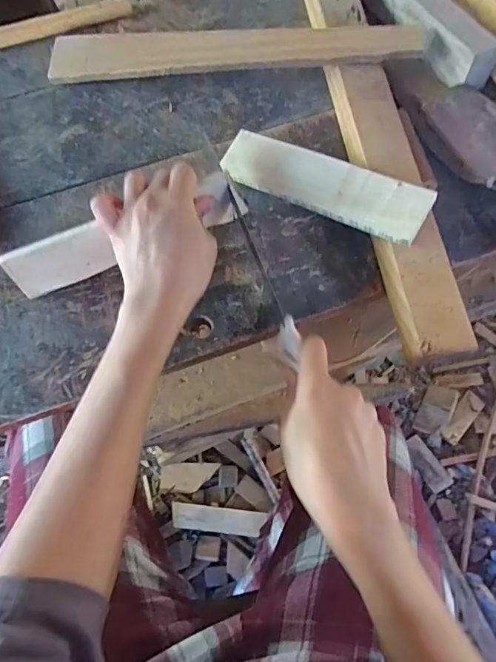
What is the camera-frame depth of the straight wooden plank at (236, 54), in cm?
45.6
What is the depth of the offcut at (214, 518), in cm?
98.5
